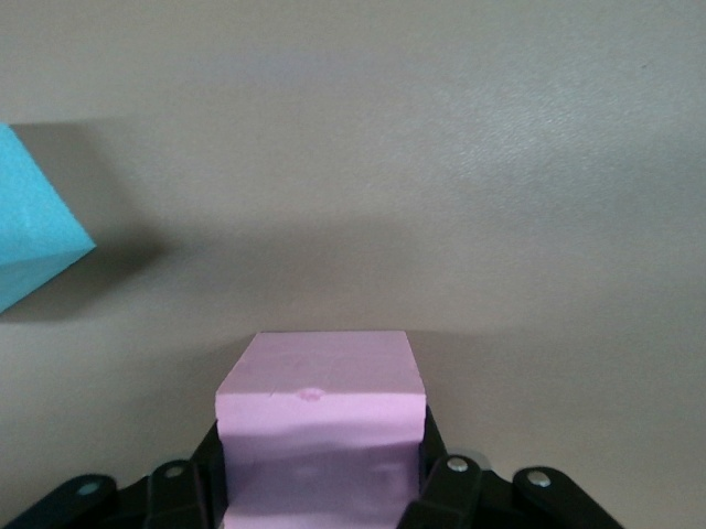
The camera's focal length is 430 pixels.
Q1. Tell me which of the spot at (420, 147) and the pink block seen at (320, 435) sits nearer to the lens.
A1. pink block seen at (320, 435)

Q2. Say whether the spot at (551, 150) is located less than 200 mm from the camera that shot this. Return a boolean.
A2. true

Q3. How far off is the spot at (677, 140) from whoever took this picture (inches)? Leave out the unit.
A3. 6.5

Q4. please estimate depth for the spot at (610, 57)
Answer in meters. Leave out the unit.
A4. 0.161

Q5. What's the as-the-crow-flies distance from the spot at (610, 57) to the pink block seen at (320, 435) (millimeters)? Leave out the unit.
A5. 172

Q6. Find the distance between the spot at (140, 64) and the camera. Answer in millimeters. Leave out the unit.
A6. 163

